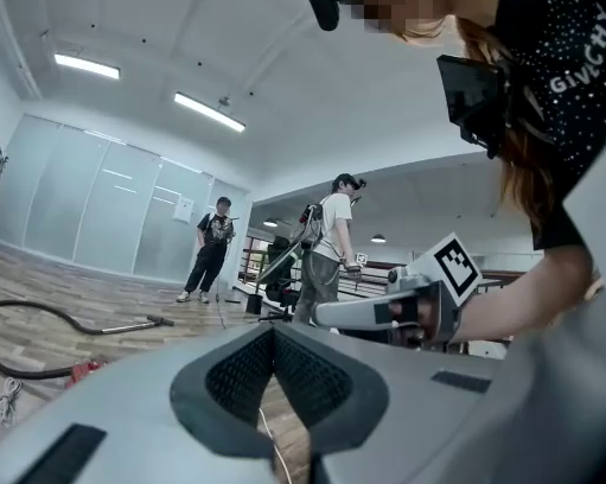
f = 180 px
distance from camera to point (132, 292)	180.2cm
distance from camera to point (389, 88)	220.8cm
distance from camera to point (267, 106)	301.1cm
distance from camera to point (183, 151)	295.6cm
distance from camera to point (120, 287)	177.1cm
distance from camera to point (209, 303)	250.1cm
